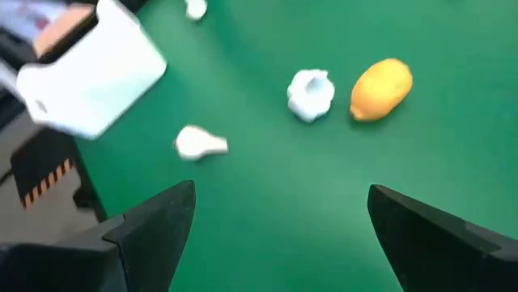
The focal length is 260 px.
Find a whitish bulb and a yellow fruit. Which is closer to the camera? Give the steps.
Whitish bulb: pixel (197, 144), depth ~ 33.4 cm
Yellow fruit: pixel (384, 84), depth ~ 27.7 cm
Comparison: 27.7 < 33.4
Closer: yellow fruit
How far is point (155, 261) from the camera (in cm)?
7.3
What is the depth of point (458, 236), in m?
0.064
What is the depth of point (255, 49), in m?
0.404
